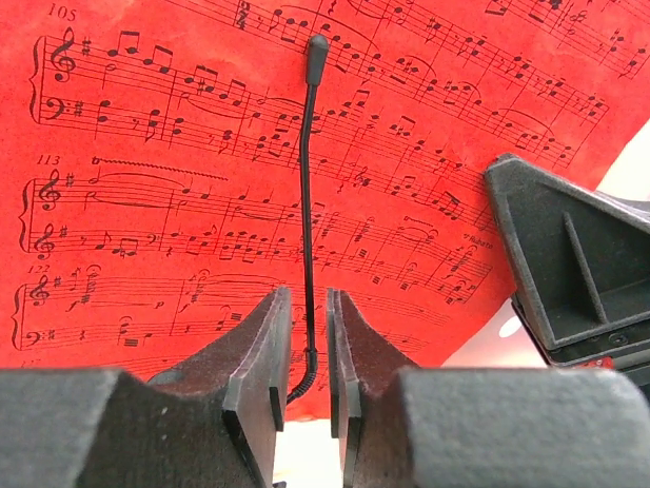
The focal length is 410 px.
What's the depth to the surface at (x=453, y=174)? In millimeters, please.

155 mm or so.

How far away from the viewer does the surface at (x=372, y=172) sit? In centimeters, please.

Close to 14.9 cm.

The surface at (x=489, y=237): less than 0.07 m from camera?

no

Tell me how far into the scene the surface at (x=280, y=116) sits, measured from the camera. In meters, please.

0.130 m or so.

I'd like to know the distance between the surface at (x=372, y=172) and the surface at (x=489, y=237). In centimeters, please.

Roughly 6.2 cm in a straight line.

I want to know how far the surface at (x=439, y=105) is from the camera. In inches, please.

Close to 5.5 in.

